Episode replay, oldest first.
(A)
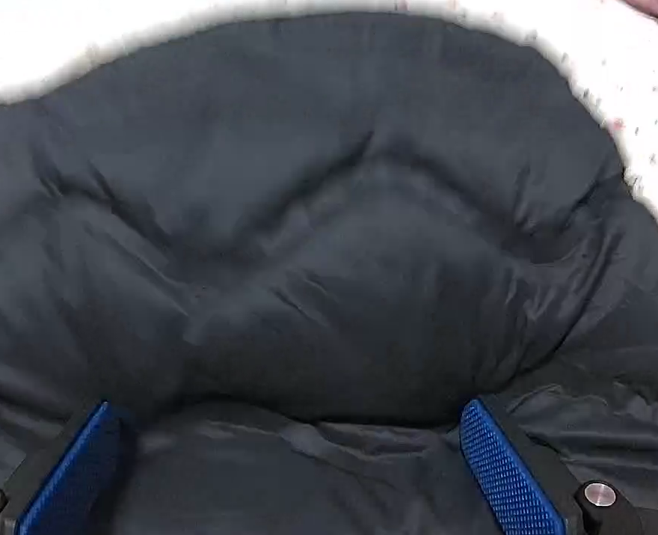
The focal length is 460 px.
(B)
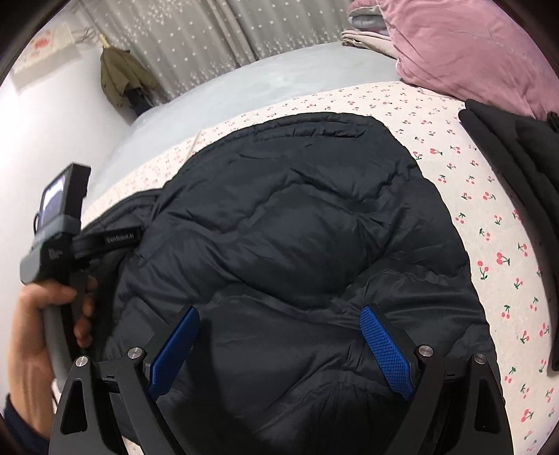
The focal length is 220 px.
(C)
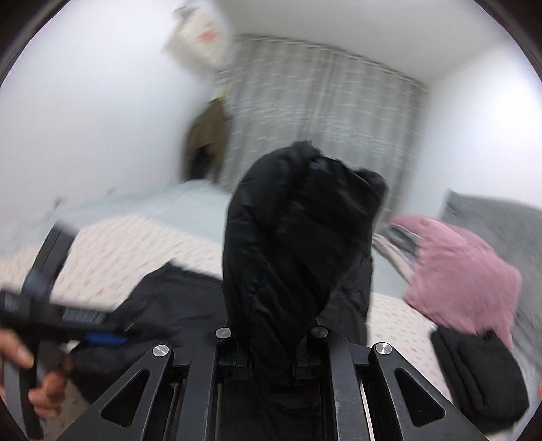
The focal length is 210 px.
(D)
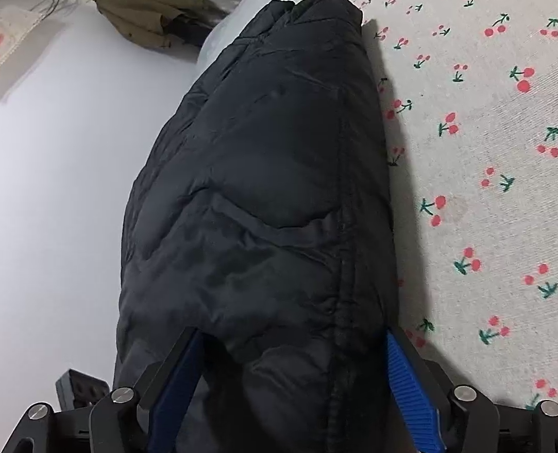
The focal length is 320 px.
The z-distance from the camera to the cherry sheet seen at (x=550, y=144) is 111 millimetres.
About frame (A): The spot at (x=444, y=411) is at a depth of 124 millimetres.
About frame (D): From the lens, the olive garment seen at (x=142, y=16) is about 1742 millimetres away.
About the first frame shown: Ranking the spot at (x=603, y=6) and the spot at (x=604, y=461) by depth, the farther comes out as the spot at (x=603, y=6).
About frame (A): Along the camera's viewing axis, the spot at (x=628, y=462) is 102 millimetres out.
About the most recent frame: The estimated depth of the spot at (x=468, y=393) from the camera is 66 millimetres.
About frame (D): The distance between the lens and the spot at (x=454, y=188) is 158 millimetres.
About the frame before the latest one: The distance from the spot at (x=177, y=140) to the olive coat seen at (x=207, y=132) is 354 millimetres.
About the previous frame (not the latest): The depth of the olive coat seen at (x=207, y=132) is 2067 millimetres.
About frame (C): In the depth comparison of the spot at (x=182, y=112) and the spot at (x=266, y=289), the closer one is the spot at (x=266, y=289).
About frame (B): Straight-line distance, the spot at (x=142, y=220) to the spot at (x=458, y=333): 314 millimetres.
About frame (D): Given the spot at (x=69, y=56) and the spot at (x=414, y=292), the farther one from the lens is the spot at (x=69, y=56).
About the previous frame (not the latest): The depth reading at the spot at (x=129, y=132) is 1315 millimetres.
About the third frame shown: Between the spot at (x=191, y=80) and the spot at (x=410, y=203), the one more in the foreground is the spot at (x=191, y=80).
